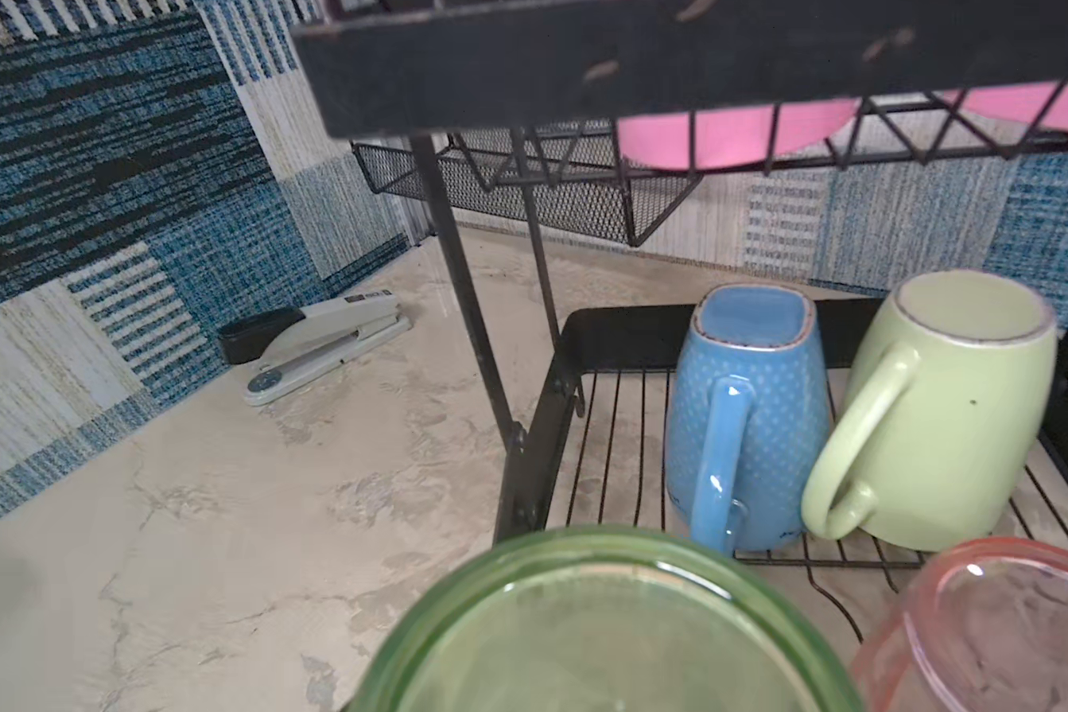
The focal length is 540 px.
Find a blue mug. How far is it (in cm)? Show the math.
Position in the image: (747, 430)
Opposite edges: (670, 410), (828, 428)
Size in the image = sqrt((828 - 670)**2 + (428 - 410)**2) = 159 px
True size ~ 7.2 cm
Distance from the camera = focal length * true size / size in the image = 540 * 7.2 / 159 = 24.5 cm
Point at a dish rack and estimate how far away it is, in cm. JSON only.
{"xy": [492, 42], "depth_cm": 9.3}
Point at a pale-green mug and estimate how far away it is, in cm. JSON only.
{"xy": [949, 387], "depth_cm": 21.4}
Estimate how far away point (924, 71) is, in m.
0.088
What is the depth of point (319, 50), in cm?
9.7
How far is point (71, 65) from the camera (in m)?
0.426
